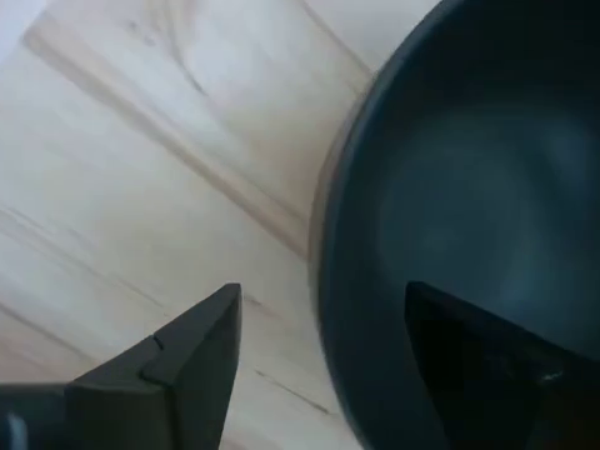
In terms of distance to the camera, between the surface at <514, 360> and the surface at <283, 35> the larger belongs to the surface at <283, 35>.
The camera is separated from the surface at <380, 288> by 14.9 centimetres.
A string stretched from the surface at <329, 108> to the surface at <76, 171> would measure 9.4 centimetres.
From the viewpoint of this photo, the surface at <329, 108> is 15.6 centimetres away.
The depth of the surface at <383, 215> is 15.2 centimetres.
